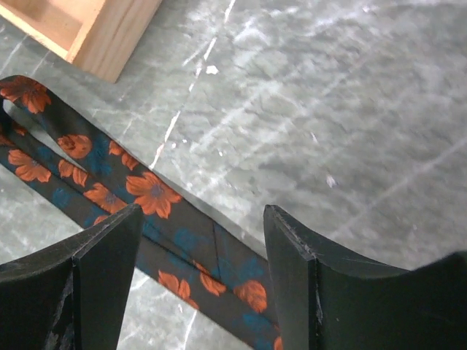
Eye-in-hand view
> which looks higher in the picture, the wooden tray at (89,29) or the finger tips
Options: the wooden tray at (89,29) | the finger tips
the wooden tray at (89,29)
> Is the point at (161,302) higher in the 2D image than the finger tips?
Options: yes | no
no
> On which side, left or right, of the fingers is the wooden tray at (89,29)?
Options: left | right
left
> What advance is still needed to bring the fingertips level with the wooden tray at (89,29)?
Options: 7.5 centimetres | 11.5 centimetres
11.5 centimetres
